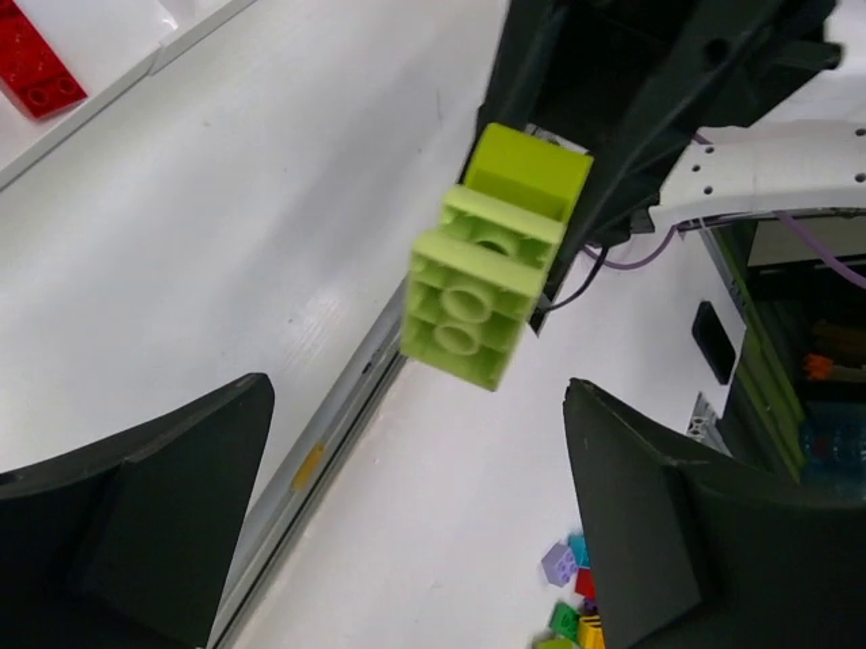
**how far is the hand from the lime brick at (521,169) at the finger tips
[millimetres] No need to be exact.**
71 mm.

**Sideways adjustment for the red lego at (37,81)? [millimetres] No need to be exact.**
Left: 214 mm.

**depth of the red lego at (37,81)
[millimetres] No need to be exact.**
290 mm.

